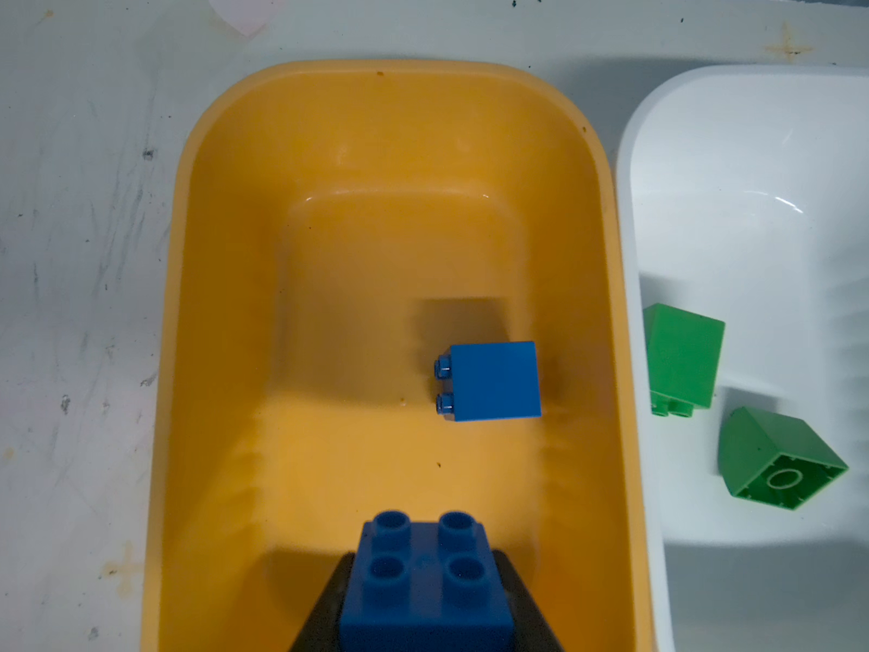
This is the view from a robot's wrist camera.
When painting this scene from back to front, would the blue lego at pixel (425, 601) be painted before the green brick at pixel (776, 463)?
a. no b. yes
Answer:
a
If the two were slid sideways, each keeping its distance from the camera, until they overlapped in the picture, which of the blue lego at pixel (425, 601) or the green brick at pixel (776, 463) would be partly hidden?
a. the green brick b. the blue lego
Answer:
a
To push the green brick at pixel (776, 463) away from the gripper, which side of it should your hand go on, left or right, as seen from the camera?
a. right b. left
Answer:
b
